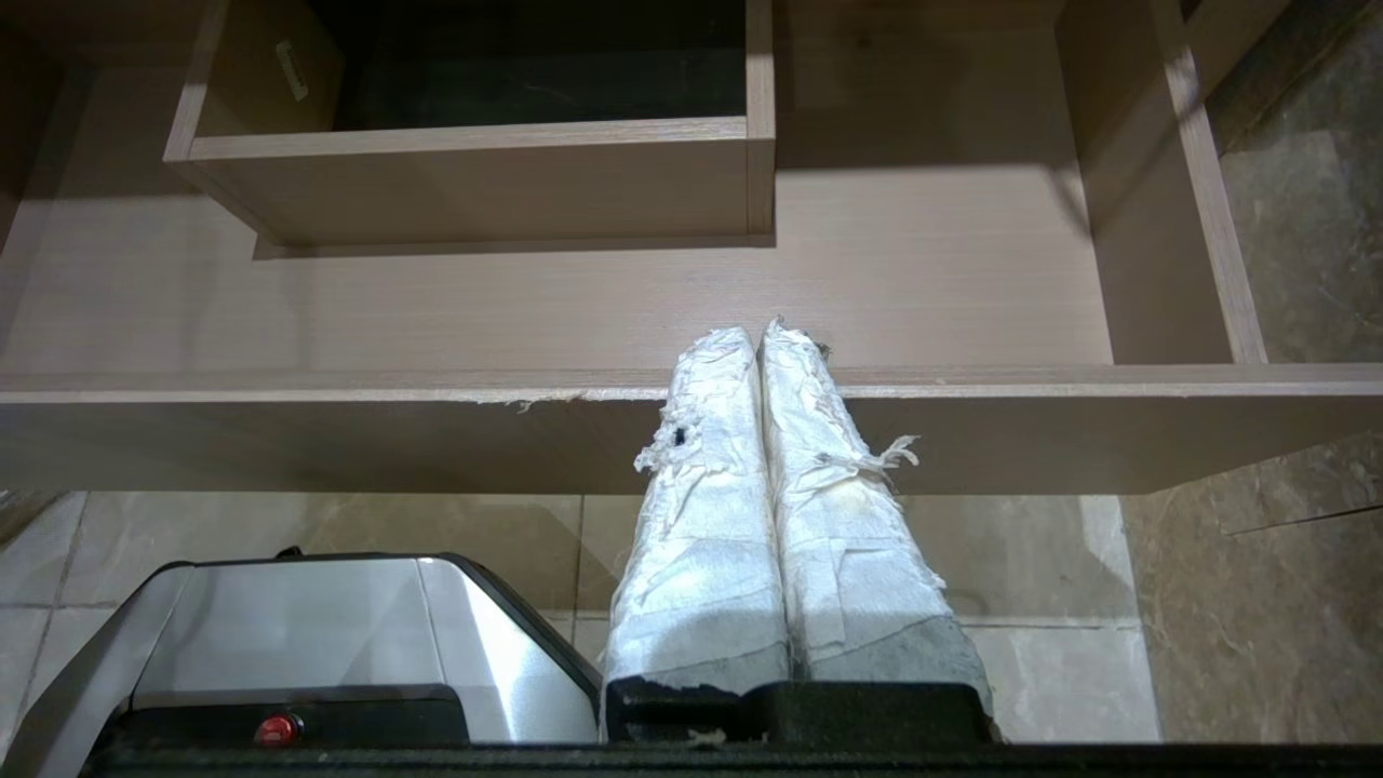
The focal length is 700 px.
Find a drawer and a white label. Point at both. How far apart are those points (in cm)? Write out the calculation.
Drawer: pixel (386, 98), depth ≈ 67.6 cm
White label: pixel (285, 47), depth ≈ 58.0 cm
Gap across the image ≈ 4.3 cm
Depth gap = 67.6 − 58.0 = 9.6 cm
Straight-line distance = √(gap across the image² + depth gap²) = √(4.3² + 9.6²) = 10.5 cm
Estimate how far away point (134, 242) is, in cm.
59.8
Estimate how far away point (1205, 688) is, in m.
0.587
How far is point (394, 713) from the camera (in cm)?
47.8
